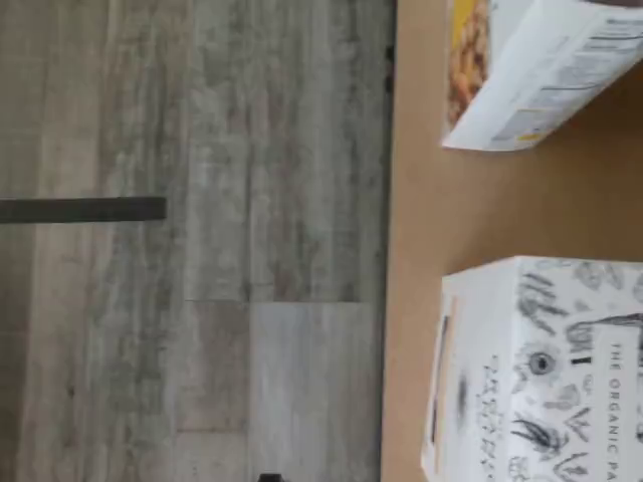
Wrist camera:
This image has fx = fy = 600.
<question>depth from camera for the floor at (x=202, y=242)
Options: 4.2 inches | 8.8 inches | 18.3 inches | 2.0 inches</question>
<answer>18.3 inches</answer>
<question>How far is the spot at (x=337, y=171) from where the picture was taken?
Options: 11.2 inches | 18.4 inches</question>
<answer>18.4 inches</answer>
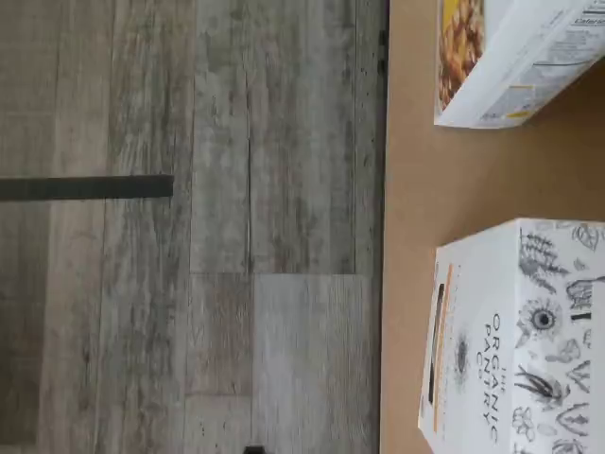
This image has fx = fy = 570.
<question>depth from camera for the spot at (x=115, y=71)
Options: 12.4 inches | 19.0 inches</question>
<answer>19.0 inches</answer>
<question>How far is the spot at (x=111, y=279) from where the picture was taken?
Options: 31.2 inches | 53.0 inches | 89.9 inches | 18.4 inches</question>
<answer>18.4 inches</answer>
